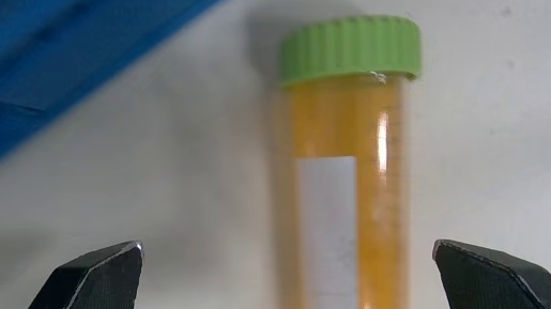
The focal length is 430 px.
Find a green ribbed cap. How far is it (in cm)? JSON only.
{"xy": [365, 43], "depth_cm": 10.3}
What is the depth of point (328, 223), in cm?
11.4
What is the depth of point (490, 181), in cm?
13.0
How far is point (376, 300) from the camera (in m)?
0.117
